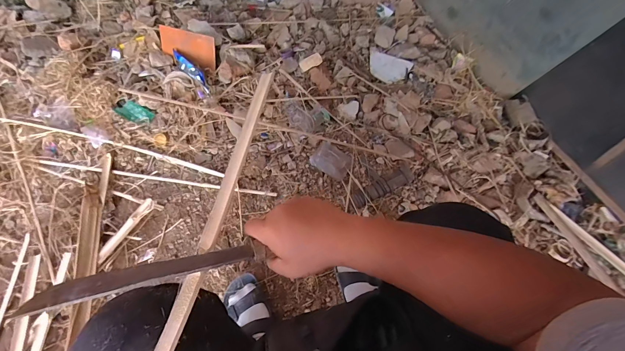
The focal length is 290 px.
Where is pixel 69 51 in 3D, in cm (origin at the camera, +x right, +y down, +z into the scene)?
(-82.2, -41.9, 97.7)

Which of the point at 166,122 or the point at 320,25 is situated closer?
the point at 166,122

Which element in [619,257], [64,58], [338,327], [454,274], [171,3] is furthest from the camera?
[171,3]

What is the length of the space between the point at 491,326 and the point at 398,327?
11.5cm

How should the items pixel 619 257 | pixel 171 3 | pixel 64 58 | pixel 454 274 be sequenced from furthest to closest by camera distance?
pixel 171 3
pixel 64 58
pixel 619 257
pixel 454 274

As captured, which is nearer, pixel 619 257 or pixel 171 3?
pixel 619 257

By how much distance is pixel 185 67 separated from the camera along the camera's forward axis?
0.95 m

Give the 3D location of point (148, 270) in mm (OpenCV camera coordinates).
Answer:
(-179, 104, 315)

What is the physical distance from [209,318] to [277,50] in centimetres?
98.2

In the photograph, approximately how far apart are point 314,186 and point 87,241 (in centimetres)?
61.3

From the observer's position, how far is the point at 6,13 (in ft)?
3.50

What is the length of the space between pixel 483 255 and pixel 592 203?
30.41 inches

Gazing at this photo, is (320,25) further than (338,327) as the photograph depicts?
Yes

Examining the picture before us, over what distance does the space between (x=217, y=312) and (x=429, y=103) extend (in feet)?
3.03

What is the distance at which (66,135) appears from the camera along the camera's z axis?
2.850 feet

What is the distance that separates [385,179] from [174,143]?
0.66m

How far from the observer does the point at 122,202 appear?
0.84m

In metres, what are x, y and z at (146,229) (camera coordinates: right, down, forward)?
(-0.462, 0.150, 0.803)

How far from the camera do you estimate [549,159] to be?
0.88 m

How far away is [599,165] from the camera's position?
849 mm

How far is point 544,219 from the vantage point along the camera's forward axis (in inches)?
30.92

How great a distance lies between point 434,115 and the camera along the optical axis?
3.232 feet

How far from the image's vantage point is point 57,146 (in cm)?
86.4
